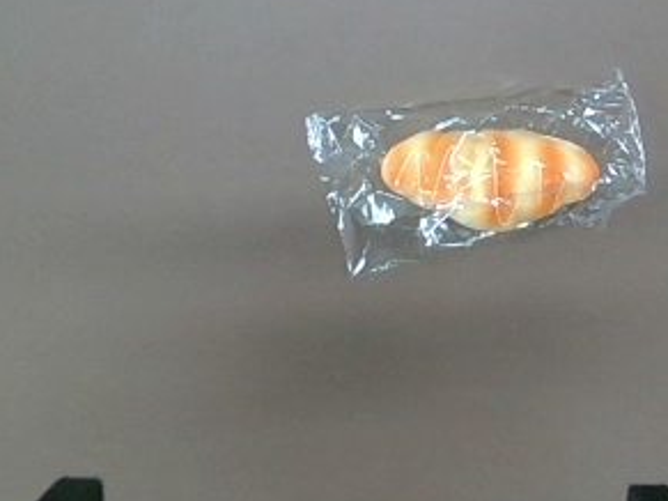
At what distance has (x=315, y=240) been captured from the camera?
586mm

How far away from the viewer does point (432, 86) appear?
55.2 cm

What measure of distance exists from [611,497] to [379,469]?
16.1cm

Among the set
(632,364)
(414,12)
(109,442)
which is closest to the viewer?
(414,12)

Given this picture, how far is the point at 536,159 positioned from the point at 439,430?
198 mm

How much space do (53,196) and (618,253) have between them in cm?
36.8

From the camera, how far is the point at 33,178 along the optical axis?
1.939 ft

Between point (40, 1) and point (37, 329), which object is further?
point (37, 329)

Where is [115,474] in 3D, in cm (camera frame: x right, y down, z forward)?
(-14.6, 15.0, 64.0)

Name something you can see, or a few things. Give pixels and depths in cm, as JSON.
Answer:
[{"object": "roll", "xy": [485, 175], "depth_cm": 54.5}]

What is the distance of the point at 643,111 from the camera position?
1.790 ft

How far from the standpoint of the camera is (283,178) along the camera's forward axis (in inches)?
22.71

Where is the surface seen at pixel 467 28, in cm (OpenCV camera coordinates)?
(8.3, -13.8, 54.1)

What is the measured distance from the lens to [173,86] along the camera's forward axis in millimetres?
567

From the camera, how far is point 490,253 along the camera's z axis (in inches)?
22.73

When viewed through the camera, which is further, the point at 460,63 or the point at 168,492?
the point at 168,492

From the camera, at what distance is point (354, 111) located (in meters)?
0.561

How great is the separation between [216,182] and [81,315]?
129 millimetres
